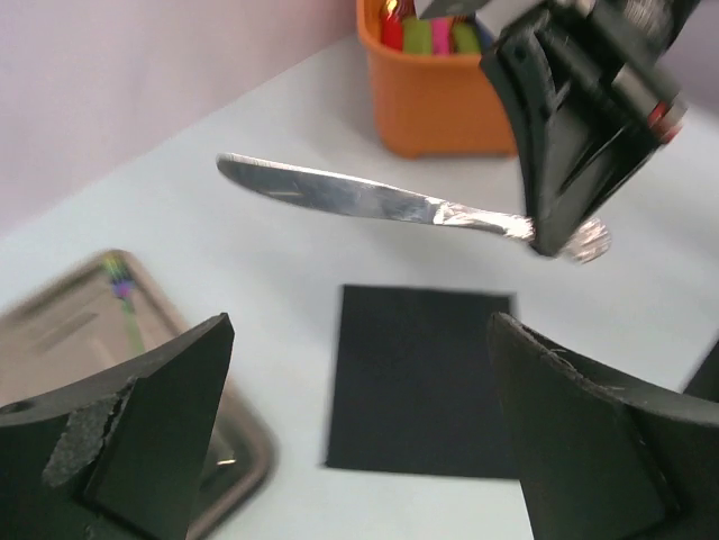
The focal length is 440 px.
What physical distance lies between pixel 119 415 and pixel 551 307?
0.477 m

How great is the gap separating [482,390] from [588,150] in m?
0.274

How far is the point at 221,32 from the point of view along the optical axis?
1.970ft

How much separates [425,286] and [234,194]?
0.927 feet

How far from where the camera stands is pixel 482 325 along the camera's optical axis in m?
0.478

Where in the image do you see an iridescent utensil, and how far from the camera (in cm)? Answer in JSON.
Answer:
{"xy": [123, 299], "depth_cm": 51.2}

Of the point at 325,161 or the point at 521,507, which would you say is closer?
the point at 521,507

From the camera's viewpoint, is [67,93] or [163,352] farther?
[67,93]

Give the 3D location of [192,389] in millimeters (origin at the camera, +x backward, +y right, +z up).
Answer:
(-115, -45, -31)

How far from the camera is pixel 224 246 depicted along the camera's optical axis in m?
0.544

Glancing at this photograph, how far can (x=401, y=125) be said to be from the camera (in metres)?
0.562

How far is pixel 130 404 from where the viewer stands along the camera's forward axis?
0.279ft

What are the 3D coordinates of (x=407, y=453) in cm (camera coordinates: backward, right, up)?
(-41.7, 4.2, -17.2)

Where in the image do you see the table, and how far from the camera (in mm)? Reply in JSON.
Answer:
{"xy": [360, 253], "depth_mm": 531}

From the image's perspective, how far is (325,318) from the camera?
49.1cm

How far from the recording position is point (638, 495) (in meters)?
0.069

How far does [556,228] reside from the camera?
0.249 m

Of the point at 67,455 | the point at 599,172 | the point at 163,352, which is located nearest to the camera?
the point at 67,455

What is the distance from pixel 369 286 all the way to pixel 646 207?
366 millimetres
